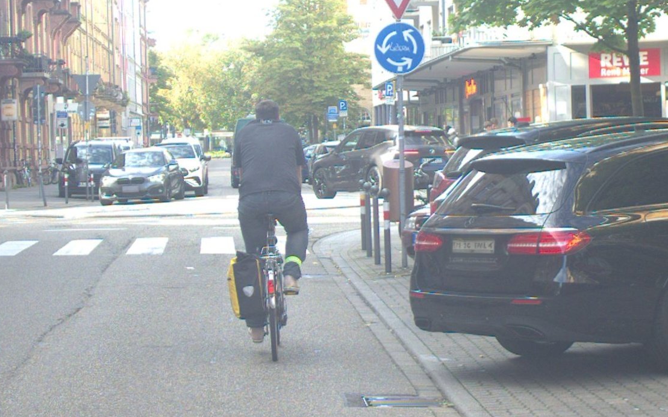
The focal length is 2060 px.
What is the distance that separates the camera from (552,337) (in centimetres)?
1230

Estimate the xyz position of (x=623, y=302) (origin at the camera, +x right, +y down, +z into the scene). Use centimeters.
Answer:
(170, 55, 1222)

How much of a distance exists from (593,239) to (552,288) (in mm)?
381

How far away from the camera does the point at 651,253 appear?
12250 millimetres

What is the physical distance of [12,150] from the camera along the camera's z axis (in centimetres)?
7111

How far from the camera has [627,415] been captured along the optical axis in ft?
37.2

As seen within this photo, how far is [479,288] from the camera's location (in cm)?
1287

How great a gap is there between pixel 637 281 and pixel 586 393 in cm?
74

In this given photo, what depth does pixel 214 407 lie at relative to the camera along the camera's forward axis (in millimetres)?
12038

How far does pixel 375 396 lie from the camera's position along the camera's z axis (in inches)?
495

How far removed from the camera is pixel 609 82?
51537 millimetres

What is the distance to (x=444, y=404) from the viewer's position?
1225 cm

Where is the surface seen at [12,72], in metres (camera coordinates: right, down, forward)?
(-11.09, -4.67, 70.94)

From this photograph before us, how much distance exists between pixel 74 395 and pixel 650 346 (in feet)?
11.5

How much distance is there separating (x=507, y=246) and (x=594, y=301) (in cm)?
79

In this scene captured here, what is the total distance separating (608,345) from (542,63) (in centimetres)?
4422

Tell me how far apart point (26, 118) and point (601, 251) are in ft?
218

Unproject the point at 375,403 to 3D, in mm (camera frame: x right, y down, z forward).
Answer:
(251, 1167, 12462)
